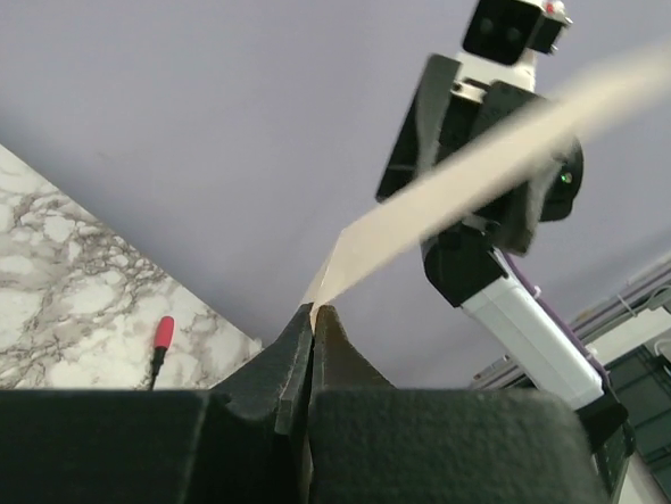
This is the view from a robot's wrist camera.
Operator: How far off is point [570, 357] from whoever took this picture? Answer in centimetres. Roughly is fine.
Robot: Maybe 42cm.
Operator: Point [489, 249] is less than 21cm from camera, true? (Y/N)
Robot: N
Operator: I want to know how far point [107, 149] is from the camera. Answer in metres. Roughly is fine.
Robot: About 0.71m.
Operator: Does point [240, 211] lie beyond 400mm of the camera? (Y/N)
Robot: Y
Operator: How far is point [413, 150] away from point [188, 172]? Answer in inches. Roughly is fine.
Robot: Around 21in, point to point.
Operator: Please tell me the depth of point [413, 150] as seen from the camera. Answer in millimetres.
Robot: Roughly 289mm from the viewpoint.
